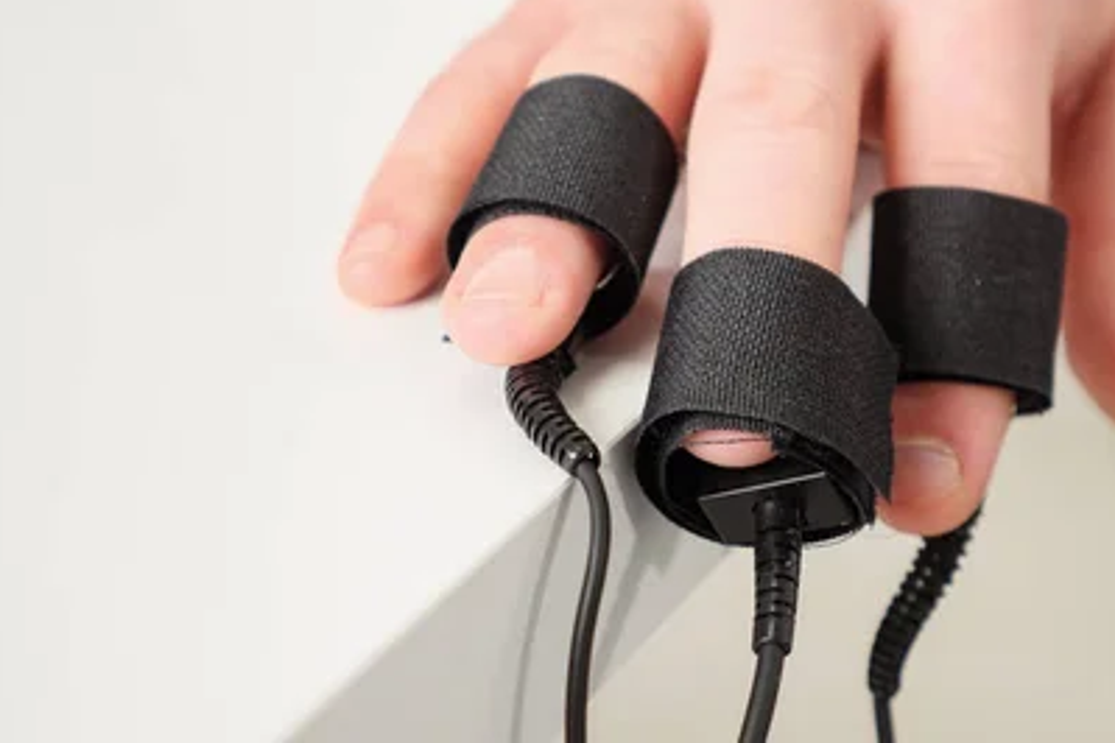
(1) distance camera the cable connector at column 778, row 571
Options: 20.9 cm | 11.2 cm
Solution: 20.9 cm
